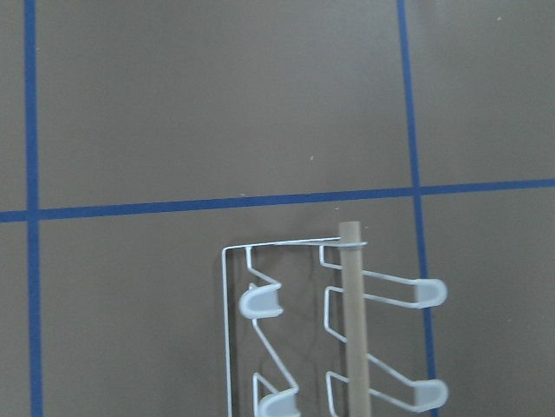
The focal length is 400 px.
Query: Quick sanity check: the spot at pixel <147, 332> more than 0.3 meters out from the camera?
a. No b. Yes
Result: b
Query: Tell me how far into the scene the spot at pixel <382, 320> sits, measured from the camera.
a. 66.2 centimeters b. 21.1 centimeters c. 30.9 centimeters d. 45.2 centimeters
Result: d
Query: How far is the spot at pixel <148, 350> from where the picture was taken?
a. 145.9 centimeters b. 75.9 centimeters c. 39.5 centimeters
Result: c
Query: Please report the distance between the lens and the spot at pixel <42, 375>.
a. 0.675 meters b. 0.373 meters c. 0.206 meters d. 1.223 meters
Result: b
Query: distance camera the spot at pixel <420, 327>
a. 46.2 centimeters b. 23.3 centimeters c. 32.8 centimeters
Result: a
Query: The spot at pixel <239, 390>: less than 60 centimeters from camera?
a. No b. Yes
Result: b
